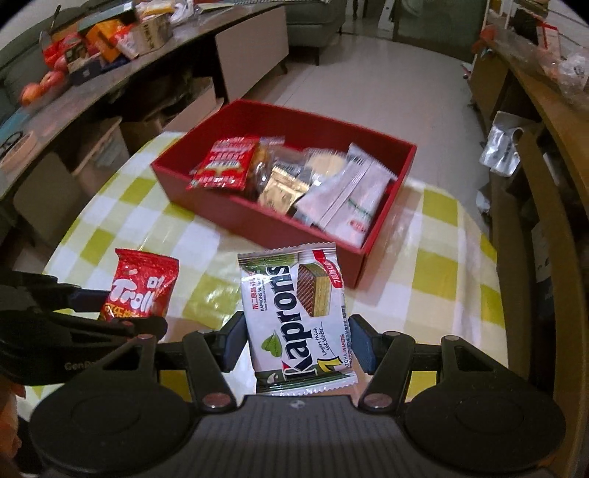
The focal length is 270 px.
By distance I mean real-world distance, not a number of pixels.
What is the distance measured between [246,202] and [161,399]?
0.222 metres

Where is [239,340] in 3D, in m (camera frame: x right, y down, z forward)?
(-0.026, 0.039, 0.121)

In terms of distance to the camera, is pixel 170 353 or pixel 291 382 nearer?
pixel 170 353

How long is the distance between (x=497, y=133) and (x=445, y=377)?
32.97 inches

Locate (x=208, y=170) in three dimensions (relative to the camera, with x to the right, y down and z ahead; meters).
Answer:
(-0.094, -0.092, 0.275)

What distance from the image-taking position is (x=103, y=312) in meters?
0.166

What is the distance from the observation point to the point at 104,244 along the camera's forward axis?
33.1 centimetres

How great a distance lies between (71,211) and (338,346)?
0.512m

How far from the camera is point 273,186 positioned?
309 mm

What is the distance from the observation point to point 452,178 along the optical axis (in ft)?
2.403

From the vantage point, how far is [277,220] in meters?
0.247

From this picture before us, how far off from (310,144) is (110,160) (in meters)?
0.421

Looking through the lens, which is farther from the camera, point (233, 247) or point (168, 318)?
point (233, 247)

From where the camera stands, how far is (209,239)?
0.322 m

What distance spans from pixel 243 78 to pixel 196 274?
2.674 feet

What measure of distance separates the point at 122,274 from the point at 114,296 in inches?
0.71

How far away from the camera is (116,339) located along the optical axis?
4.90 inches

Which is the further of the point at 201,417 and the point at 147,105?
the point at 147,105

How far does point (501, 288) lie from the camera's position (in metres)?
0.410

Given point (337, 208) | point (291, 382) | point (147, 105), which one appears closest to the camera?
point (291, 382)

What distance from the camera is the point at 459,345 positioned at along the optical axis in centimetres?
7.7

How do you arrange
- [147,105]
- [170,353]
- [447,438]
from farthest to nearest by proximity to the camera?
1. [147,105]
2. [170,353]
3. [447,438]

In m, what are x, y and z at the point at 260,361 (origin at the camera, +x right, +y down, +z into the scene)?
(-0.017, 0.052, 0.126)
